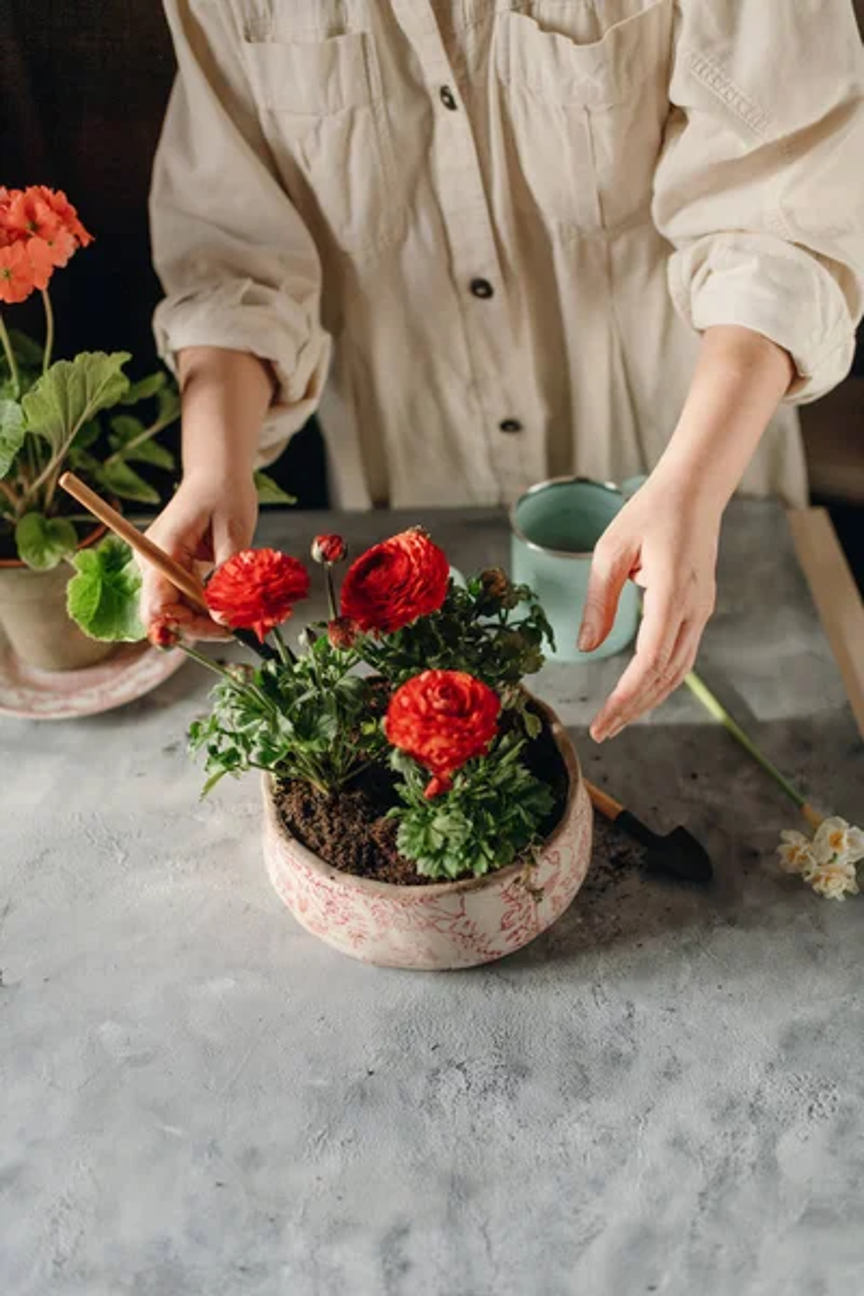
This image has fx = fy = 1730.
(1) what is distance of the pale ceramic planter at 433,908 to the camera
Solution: 960 millimeters
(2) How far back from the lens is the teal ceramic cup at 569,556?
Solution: 1099 millimeters
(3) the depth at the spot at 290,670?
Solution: 942 millimeters
